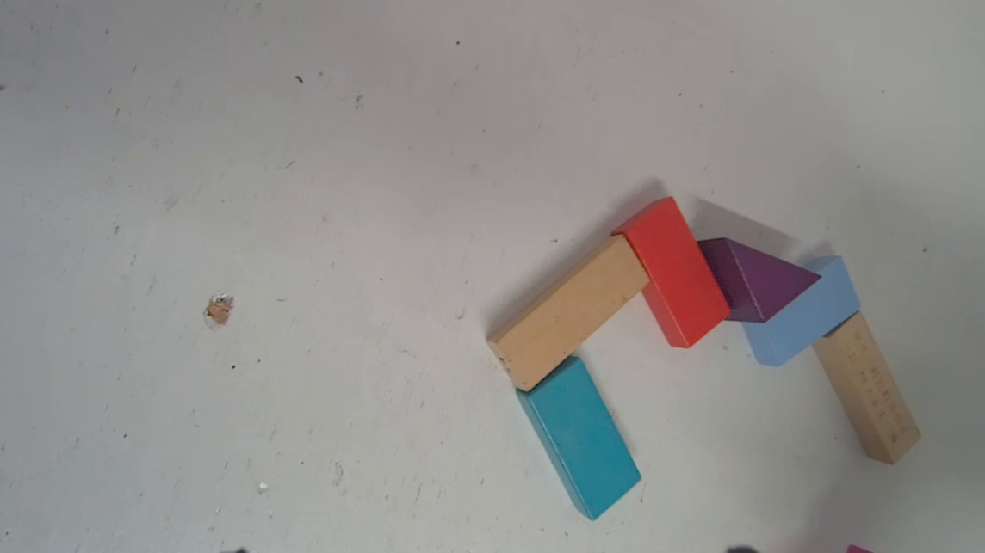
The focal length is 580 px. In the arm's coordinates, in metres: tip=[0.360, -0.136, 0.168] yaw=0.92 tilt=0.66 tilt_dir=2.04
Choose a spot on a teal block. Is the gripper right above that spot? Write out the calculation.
Teal block: pixel (565, 405)
Where the gripper would land: (326, 399)
Gap right in the picture ≈ 0.098 m
Gap up in the picture ≈ -0.005 m
Picture right, in the arm's axes = (cos(yaw), sin(yaw)) = (cos(0.92), sin(0.92)) = (0.606, 0.796)
Picture up, in the arm's axes = (-sin(yaw), cos(yaw)) = (-0.796, 0.606)
Move = gap right × picture right + gap up × picture up = 0.098 × (0.606, 0.796) + (-0.005) × (-0.796, 0.606) = (0.063, 0.075) m
Target = tip + move = (0.360, -0.136) + (0.063, 0.075) = (0.423, -0.061) m
Length of the move = √(0.063² + 0.075²) = 0.098 m
Lined up (within 0.02 m)? 0.098 ≥ 0.02, so no
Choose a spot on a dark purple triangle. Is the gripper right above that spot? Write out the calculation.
Dark purple triangle: pixel (760, 283)
Where the gripper would land: (326, 399)
Gap right in the picture ≈ 0.191 m
Gap up in the picture ≈ 0.043 m
Picture right, in the arm's axes = (cos(yaw), sin(yaw)) = (cos(0.92), sin(0.92)) = (0.606, 0.796)
Picture up, in the arm's axes = (-sin(yaw), cos(yaw)) = (-0.796, 0.606)
Move = gap right × picture right + gap up × picture up = 0.191 × (0.606, 0.796) + 0.043 × (-0.796, 0.606) = (0.082, 0.178) m
Target = tip + move = (0.360, -0.136) + (0.082, 0.178) = (0.442, 0.042) m
Length of the move = √(0.082² + 0.178²) = 0.196 m
Lined up (within 0.02 m)? 0.196 ≥ 0.02, so no
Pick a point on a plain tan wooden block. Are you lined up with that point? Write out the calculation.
Plain tan wooden block: pixel (582, 301)
Where the gripper would land: (326, 399)
Gap right in the picture ≈ 0.108 m
Gap up in the picture ≈ 0.036 m
Picture right, in the arm's axes = (cos(yaw), sin(yaw)) = (cos(0.92), sin(0.92)) = (0.606, 0.796)
Picture up, in the arm's axes = (-sin(yaw), cos(yaw)) = (-0.796, 0.606)
Move = gap right × picture right + gap up × picture up = 0.108 × (0.606, 0.796) + 0.036 × (-0.796, 0.606) = (0.037, 0.108) m
Target = tip + move = (0.360, -0.136) + (0.037, 0.108) = (0.397, -0.028) m
Length of the move = √(0.037² + 0.108²) = 0.114 m
Lined up (within 0.02 m)? 0.114 ≥ 0.02, so no
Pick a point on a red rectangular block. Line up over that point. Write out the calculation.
Red rectangular block: pixel (685, 298)
Where the gripper would land: (326, 399)
Gap right in the picture ≈ 0.161 m
Gap up in the picture ≈ 0.037 m
Picture right, in the arm's axes = (cos(yaw), sin(yaw)) = (cos(0.92), sin(0.92)) = (0.606, 0.796)
Picture up, in the arm's axes = (-sin(yaw), cos(yaw)) = (-0.796, 0.606)
Move = gap right × picture right + gap up × picture up = 0.161 × (0.606, 0.796) + 0.037 × (-0.796, 0.606) = (0.068, 0.151) m
Target = tip + move = (0.360, -0.136) + (0.068, 0.151) = (0.428, 0.015) m
Length of the move = √(0.068² + 0.151²) = 0.166 m
Lined up before moving (within 0.02 m)? 0.166 ≥ 0.02, so no
